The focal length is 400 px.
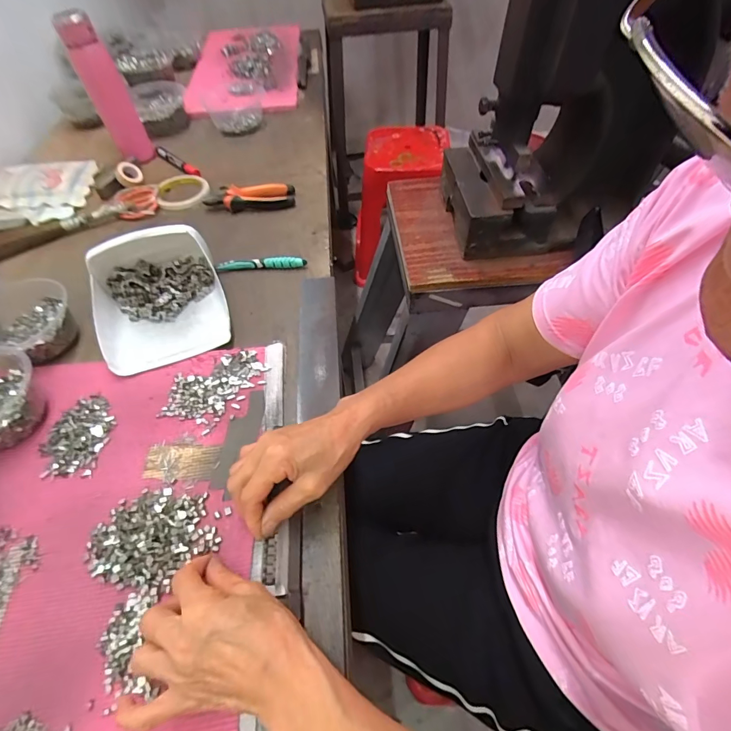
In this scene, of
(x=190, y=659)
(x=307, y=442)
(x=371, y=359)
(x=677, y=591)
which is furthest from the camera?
(x=371, y=359)

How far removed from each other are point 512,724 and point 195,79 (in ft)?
4.110

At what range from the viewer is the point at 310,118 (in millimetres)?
857

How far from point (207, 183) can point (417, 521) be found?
0.689m

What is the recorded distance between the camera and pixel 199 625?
10.41 inches

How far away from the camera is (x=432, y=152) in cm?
126.9

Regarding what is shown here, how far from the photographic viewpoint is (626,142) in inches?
21.37

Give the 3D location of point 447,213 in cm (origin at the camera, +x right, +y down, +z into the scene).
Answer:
(14.5, -27.0, 70.9)

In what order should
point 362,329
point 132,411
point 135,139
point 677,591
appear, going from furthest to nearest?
point 362,329 > point 135,139 > point 132,411 > point 677,591

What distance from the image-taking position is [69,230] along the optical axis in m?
0.659

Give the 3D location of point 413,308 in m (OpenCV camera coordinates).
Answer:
(0.078, -0.093, 0.651)

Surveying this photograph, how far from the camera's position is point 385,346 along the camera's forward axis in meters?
1.308

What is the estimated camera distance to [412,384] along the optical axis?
393mm

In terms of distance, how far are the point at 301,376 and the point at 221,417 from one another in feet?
0.327

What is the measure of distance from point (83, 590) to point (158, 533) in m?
0.073

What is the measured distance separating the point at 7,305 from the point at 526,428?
2.388 feet

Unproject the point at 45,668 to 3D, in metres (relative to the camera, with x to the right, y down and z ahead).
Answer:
(-0.250, 0.237, 0.312)

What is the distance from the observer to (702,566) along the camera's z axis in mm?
204

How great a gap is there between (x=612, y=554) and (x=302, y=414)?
30.6 cm

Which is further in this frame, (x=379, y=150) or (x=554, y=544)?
(x=379, y=150)

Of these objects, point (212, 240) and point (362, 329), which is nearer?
point (212, 240)

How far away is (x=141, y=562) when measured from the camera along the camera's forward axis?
347mm

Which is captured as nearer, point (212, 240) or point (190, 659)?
point (190, 659)
